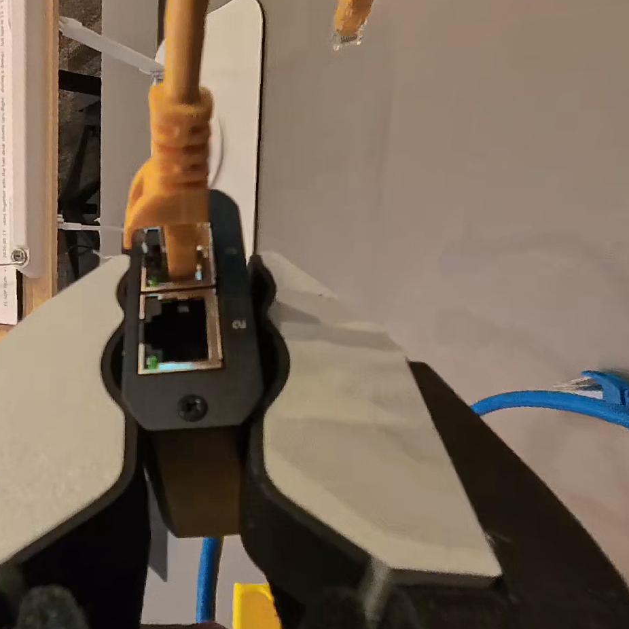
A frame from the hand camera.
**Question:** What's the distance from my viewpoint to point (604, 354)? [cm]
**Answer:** 27.8 cm

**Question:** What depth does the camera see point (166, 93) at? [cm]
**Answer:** 7.3 cm

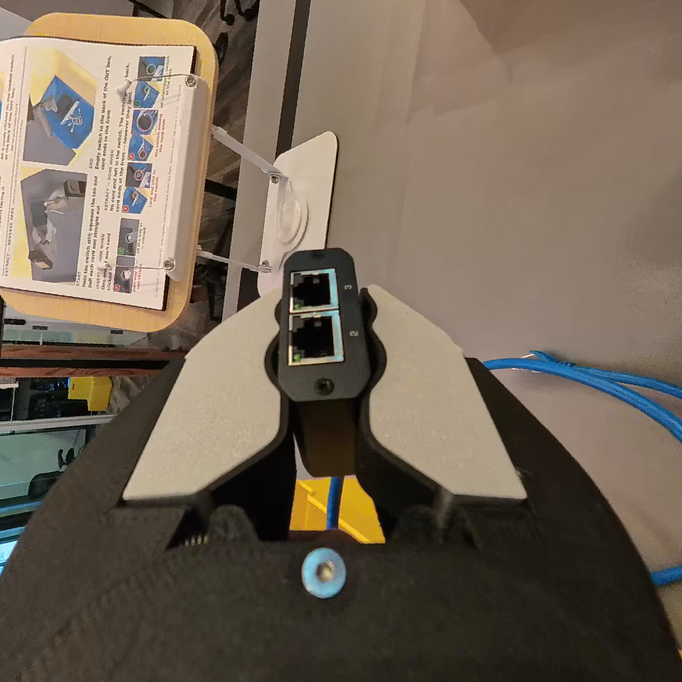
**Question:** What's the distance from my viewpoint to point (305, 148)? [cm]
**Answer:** 49.4 cm

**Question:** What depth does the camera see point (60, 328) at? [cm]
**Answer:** 337.9 cm

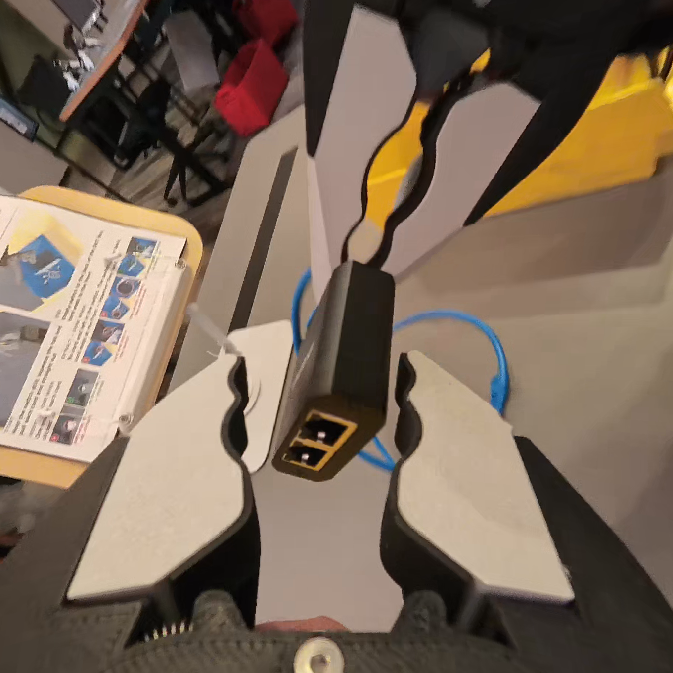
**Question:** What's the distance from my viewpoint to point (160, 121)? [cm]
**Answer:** 267.6 cm

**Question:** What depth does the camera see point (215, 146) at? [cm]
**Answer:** 321.4 cm

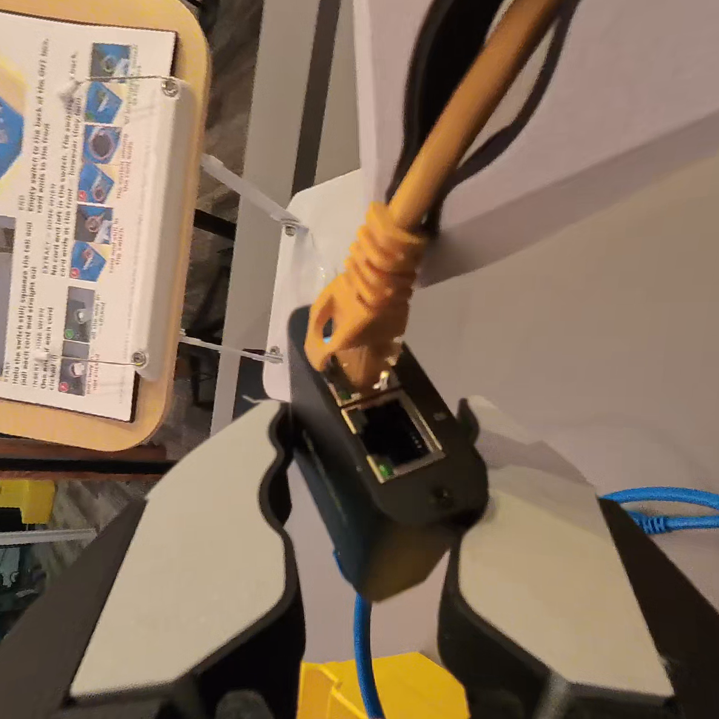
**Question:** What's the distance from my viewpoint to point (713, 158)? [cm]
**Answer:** 26.2 cm

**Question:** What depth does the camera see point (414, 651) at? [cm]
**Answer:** 34.3 cm

